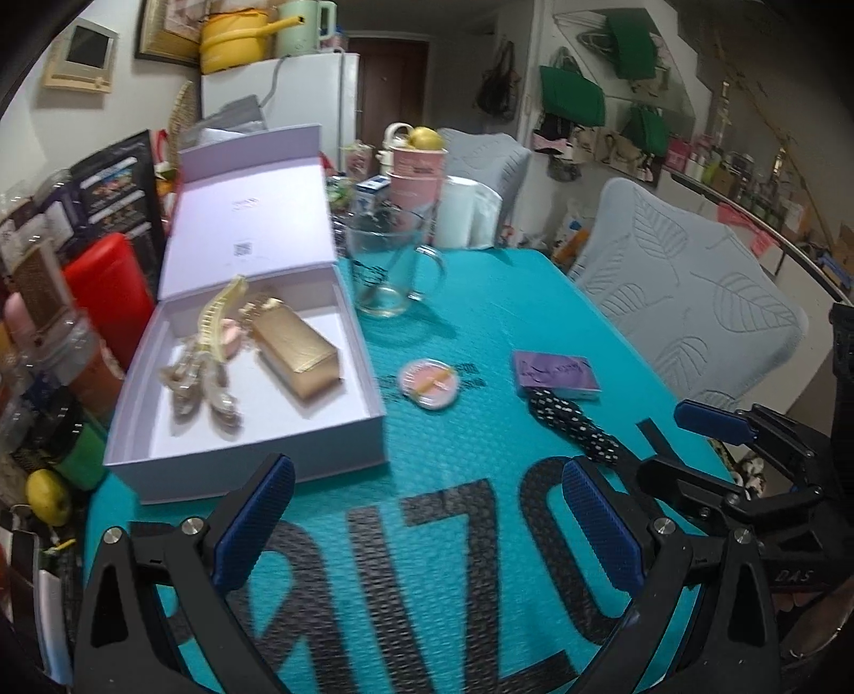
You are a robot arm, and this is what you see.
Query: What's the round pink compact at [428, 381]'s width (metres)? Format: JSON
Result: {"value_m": 0.056}
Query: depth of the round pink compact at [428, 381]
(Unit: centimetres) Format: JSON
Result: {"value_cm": 29.3}
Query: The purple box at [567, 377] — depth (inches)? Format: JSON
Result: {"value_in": 11.8}
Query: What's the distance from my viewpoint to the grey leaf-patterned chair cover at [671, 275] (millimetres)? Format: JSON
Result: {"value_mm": 387}
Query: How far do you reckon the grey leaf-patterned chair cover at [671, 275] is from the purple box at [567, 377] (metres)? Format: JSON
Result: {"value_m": 0.294}
